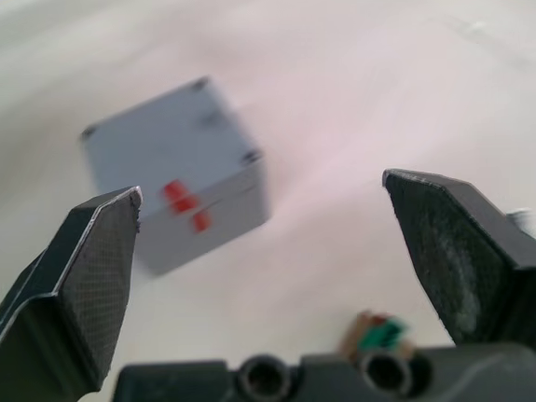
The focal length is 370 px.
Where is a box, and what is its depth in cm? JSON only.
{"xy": [177, 173], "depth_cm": 17.0}
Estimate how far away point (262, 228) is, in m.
0.212
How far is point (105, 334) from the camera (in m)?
0.073
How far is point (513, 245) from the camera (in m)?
0.061
